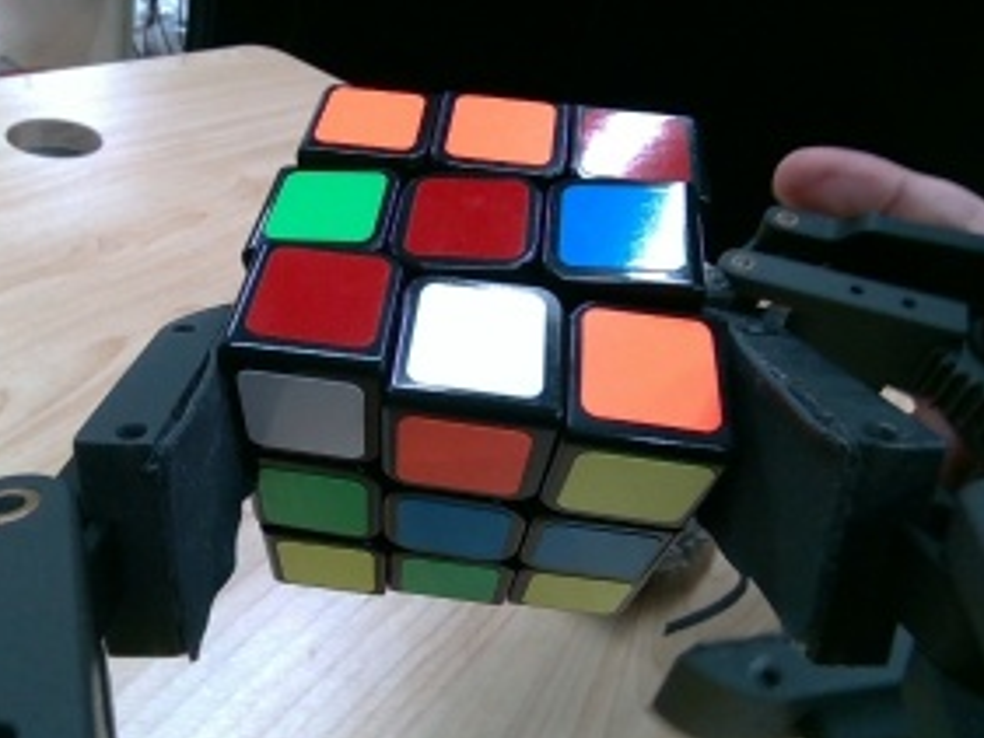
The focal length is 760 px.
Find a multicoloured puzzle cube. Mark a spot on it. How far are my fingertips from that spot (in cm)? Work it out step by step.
Where the fingertips would meet: at (457, 393), depth ≈ 11.2 cm
Multicoloured puzzle cube: at (474, 358), depth ≈ 9.0 cm
Forward = object depth - fingertip depth = 9.0 - 11.2 = -2.2 cm
Right of the fingertips ≈ 0.0 cm
Down from the fingertips ≈ -0.5 cm
Distance = √(forward² + right² + down²) = √((-2.2)² + 0.0² + (-0.5)²) = 2.3 cm
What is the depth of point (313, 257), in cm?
10.0
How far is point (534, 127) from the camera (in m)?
0.122
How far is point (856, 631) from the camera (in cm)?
7.2
